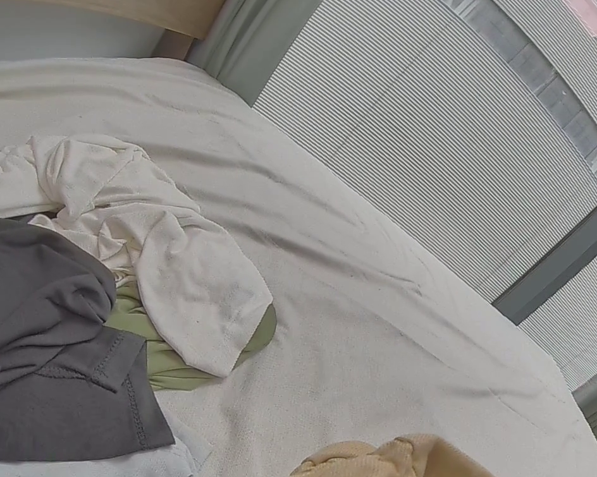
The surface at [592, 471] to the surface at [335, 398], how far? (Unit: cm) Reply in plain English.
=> Between the surface at [592, 471] and the surface at [335, 398], the distance is 86.6 cm.
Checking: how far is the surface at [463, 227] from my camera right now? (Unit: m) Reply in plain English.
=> The surface at [463, 227] appears at a camera distance of 1.219 m.
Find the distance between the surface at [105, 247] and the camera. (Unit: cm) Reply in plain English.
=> The z-distance from the camera to the surface at [105, 247] is 27.0 cm.
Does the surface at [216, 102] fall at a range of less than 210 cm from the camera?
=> Yes
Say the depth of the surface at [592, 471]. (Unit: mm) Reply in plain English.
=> From the viewpoint of this photo, the surface at [592, 471] is 485 mm away.
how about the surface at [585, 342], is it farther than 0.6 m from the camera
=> Yes
